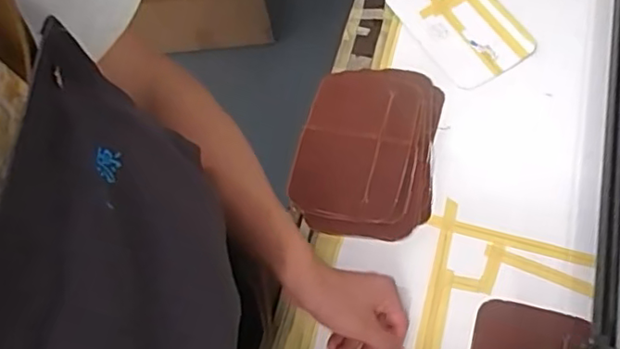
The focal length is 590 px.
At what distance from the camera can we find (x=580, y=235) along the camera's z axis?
25.55 inches

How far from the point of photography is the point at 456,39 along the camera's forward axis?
777 mm

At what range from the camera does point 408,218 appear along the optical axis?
0.669 metres

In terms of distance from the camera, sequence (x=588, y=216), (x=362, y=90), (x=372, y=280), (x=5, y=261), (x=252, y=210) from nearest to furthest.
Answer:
(x=5, y=261) → (x=252, y=210) → (x=372, y=280) → (x=588, y=216) → (x=362, y=90)

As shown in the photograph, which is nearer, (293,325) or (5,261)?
(5,261)

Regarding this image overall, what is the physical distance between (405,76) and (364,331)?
0.339 meters

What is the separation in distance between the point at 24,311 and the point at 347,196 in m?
0.442

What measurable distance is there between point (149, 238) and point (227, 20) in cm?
123.1

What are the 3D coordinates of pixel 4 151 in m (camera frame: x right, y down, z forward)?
(-0.131, -0.010, 0.270)

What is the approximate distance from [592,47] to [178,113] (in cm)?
55.7

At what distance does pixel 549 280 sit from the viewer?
0.632m

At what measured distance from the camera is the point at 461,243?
2.174ft

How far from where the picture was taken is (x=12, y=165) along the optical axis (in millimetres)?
276

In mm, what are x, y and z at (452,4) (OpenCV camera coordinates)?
(197, -235, 794)

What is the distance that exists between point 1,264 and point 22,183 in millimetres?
36

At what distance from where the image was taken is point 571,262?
0.637 metres

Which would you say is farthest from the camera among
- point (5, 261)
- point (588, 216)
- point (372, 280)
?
point (588, 216)

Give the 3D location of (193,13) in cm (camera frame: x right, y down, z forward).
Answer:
(-27.6, -38.6, 144.3)

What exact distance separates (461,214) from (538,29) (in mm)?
290

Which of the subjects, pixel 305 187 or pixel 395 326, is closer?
pixel 395 326

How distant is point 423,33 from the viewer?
2.579 feet

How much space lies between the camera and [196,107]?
48.2 centimetres

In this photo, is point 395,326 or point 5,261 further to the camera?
point 395,326
